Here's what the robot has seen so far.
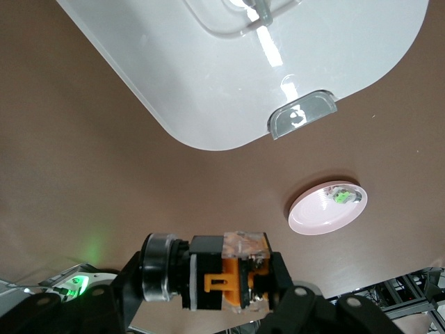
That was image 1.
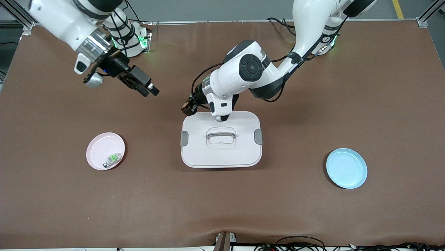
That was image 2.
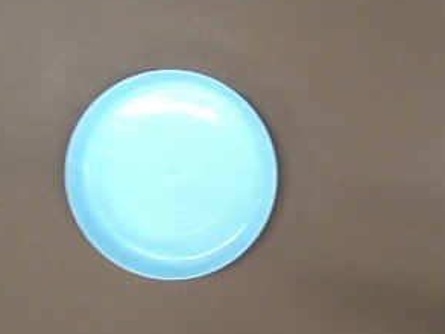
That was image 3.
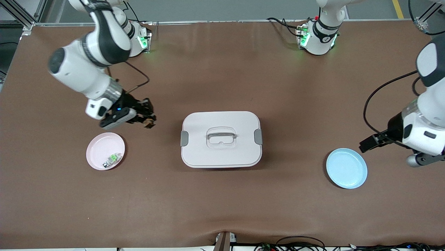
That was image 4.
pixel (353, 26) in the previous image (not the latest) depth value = 20.5 inches
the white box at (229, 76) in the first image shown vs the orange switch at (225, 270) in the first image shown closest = the orange switch
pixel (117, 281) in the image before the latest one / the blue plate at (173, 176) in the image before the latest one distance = 4.4 inches
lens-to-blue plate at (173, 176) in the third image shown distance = 21.1 inches
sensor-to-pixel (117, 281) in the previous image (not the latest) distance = 21.7 inches
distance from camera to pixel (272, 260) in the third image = 21.1 inches
